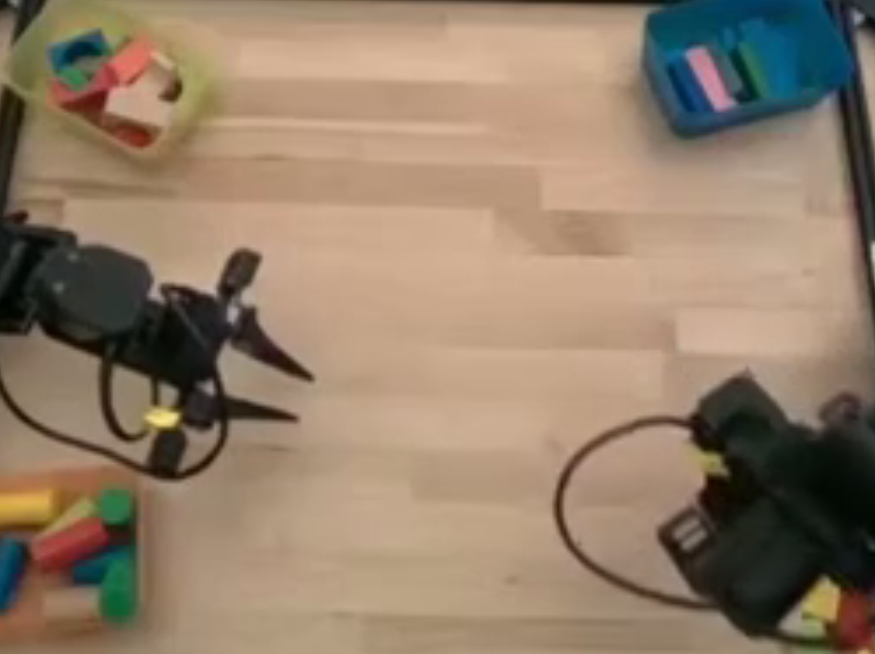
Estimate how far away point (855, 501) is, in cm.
62.0
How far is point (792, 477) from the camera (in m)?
0.669
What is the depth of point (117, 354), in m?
0.840
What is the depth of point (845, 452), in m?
0.620
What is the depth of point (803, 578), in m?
0.660
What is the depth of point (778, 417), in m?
0.772
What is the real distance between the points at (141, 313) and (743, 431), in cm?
44.6
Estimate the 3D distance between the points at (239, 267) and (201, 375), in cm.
10.4
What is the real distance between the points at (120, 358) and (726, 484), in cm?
45.8
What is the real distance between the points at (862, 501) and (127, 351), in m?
0.511
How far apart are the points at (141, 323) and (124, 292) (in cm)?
7.6
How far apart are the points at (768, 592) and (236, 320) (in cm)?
43.6
